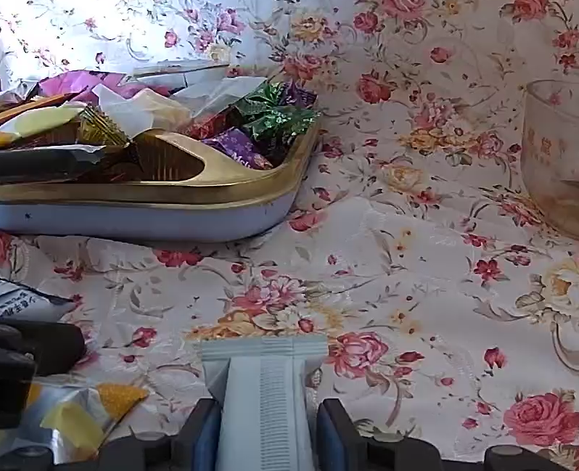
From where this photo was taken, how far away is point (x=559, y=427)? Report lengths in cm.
15.8 cm
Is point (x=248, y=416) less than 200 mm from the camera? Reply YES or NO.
YES
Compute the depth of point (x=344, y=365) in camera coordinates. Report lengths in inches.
7.4 in
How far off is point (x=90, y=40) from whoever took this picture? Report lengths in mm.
417 mm
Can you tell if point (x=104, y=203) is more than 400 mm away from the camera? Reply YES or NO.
NO
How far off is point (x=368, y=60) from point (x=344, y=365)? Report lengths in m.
0.254 m
